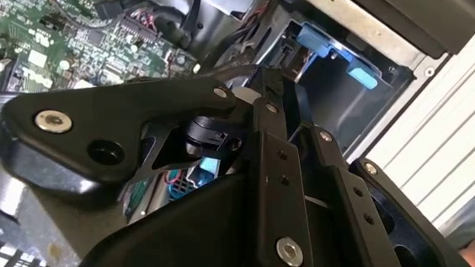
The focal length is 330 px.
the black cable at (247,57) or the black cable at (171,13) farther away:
The black cable at (171,13).
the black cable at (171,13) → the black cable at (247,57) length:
0.121 meters.
